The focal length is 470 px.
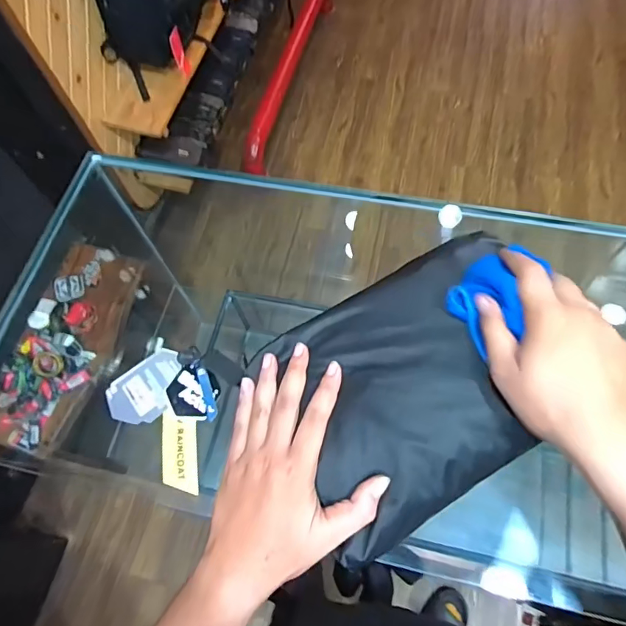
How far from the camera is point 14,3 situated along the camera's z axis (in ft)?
3.76

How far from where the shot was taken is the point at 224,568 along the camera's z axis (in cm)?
37.7

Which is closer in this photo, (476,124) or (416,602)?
(416,602)

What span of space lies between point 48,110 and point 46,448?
0.96 meters

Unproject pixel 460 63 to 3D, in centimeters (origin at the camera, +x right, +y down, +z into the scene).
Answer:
(78.8, -133.1, 248.8)

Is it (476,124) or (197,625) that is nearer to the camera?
(197,625)

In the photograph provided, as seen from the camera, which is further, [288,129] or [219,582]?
[288,129]

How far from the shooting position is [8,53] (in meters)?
1.17

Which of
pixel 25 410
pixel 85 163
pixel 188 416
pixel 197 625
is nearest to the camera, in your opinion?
pixel 197 625

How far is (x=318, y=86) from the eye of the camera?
8.104 ft

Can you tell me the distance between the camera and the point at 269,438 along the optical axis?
41.3 centimetres

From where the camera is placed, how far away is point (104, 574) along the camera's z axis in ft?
5.32

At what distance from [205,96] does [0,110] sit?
0.77 m

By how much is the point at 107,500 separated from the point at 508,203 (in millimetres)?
2054

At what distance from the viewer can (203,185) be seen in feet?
6.87

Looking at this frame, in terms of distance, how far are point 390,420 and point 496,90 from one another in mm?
2499

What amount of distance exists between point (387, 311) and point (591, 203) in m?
2.01

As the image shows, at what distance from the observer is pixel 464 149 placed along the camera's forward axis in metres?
2.23

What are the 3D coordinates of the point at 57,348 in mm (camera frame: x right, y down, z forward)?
(-703, 98, 1283)

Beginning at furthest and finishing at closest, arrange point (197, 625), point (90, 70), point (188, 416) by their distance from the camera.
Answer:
point (90, 70) > point (188, 416) > point (197, 625)

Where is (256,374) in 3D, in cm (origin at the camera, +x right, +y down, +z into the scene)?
(-5.5, 6.0, 45.6)

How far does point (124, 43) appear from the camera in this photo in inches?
59.08

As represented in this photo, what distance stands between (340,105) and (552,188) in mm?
1098
